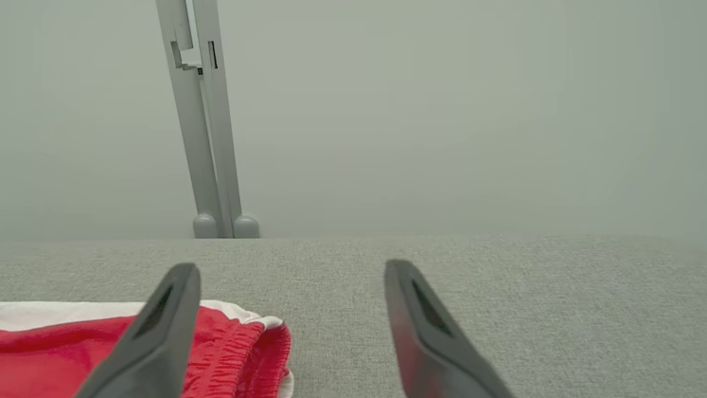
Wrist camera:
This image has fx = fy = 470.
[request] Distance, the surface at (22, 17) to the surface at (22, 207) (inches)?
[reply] 11.9
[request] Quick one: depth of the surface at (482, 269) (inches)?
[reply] 15.2
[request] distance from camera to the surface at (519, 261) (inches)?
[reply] 15.7
